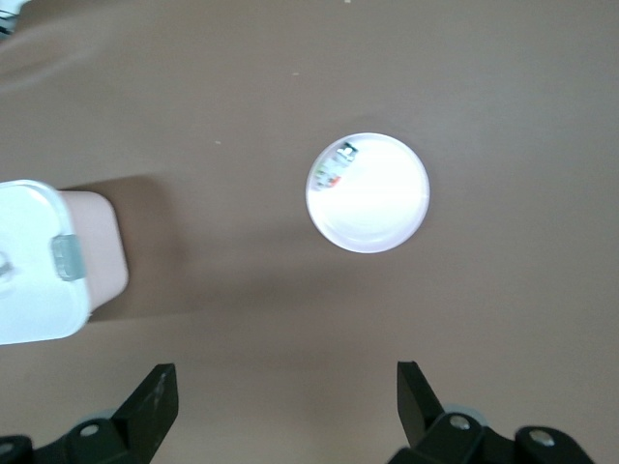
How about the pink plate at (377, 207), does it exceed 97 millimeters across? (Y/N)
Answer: Y.
